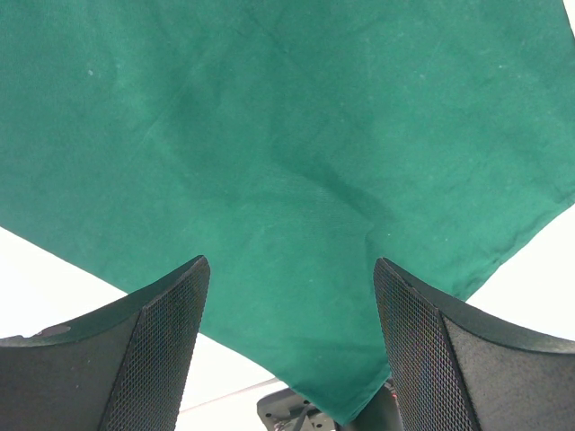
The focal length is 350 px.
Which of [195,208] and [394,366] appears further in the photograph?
[195,208]

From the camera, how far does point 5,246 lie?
0.829ft

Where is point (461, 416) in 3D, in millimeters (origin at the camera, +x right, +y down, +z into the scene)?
(35, 42, 73)

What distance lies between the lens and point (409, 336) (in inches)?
4.12

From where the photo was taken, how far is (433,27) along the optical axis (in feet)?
0.730

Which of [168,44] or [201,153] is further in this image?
[201,153]

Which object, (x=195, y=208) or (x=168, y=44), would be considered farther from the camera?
(x=195, y=208)

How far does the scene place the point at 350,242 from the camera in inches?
11.13

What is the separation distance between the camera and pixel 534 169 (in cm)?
27.2

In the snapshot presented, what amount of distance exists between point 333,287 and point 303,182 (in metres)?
0.099

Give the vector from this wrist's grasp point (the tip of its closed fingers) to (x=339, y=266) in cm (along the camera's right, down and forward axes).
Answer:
(3.9, 1.9, 14.2)

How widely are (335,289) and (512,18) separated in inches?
9.10

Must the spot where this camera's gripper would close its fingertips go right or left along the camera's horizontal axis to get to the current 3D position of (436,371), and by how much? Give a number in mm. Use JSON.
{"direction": "right", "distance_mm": 36}

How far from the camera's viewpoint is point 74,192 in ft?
0.788

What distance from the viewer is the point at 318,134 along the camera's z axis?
0.797ft

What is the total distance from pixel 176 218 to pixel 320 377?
20.9cm

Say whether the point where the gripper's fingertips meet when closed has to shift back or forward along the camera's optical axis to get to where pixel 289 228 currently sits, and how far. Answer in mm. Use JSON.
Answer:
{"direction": "forward", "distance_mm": 122}

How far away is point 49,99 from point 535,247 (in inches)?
15.33

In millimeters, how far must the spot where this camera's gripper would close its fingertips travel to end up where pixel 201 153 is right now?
127

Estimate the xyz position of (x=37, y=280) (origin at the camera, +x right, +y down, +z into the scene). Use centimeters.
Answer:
(-19.7, 4.8, 26.7)

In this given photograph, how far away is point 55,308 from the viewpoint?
27.9 cm

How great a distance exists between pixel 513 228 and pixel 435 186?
3.41 inches

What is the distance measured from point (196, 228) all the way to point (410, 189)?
6.49 inches

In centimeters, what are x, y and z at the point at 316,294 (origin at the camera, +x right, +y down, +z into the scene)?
(2.0, 6.6, 30.0)

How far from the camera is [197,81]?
0.220 meters

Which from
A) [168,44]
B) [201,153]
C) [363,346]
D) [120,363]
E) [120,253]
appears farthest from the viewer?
[363,346]

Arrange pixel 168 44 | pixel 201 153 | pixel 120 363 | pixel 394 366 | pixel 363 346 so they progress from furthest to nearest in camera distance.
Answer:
pixel 363 346
pixel 201 153
pixel 168 44
pixel 394 366
pixel 120 363
